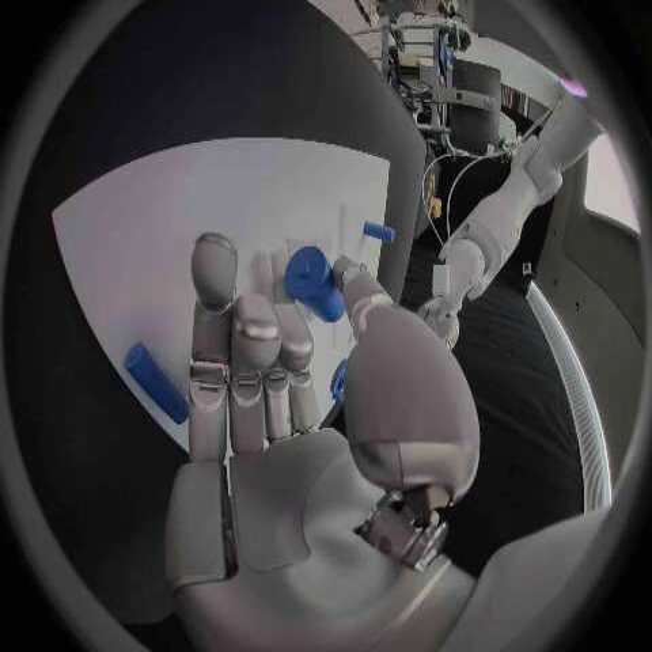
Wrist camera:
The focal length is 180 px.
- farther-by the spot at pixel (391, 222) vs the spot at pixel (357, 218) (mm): 136
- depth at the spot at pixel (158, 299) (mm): 80
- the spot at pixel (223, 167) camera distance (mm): 86
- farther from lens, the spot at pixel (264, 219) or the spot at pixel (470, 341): spot at pixel (470, 341)
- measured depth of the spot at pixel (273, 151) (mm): 108
